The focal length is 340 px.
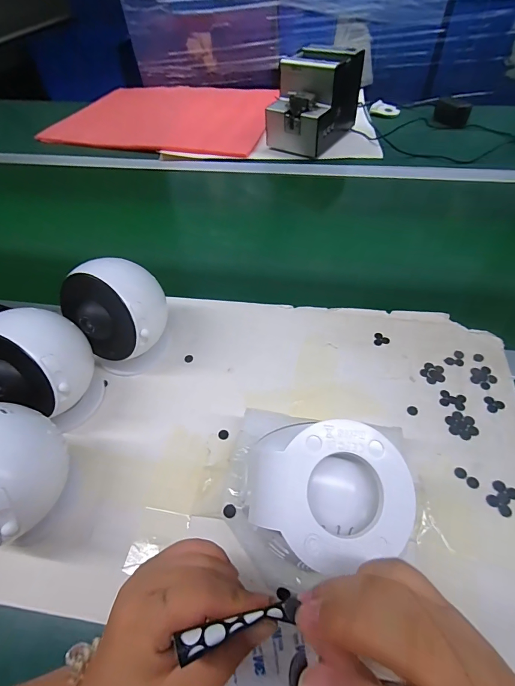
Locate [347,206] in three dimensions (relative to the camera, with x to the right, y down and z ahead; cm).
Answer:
(29.0, -44.1, 111.1)

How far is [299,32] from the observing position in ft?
2.966

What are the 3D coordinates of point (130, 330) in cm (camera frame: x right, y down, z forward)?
(-12.6, -1.2, 34.1)

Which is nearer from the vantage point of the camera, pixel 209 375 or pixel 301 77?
pixel 209 375

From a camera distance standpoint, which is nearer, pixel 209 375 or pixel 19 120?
pixel 209 375

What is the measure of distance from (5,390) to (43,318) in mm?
71

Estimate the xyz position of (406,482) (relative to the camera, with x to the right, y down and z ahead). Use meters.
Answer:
(0.091, 0.085, 0.210)

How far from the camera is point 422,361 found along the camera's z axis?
1.309 ft

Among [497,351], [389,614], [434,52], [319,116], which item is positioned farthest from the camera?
[434,52]

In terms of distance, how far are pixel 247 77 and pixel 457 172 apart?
0.680m

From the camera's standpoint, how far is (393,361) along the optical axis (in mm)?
400

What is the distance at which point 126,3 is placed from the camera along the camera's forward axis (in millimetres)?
920

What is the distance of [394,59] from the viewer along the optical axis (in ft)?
3.000

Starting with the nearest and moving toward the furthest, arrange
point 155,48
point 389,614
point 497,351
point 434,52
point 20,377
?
point 389,614, point 20,377, point 497,351, point 434,52, point 155,48

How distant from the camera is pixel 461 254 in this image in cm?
97.4

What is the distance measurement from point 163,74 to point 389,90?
0.663 meters

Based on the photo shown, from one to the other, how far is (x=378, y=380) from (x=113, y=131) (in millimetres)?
989

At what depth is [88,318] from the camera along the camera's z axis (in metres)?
0.346

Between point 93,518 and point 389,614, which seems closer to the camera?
point 389,614

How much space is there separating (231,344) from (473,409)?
0.896ft

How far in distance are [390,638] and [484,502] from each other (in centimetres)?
25.0

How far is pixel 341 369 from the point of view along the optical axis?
39.8 centimetres

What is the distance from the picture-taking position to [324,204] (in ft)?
3.767
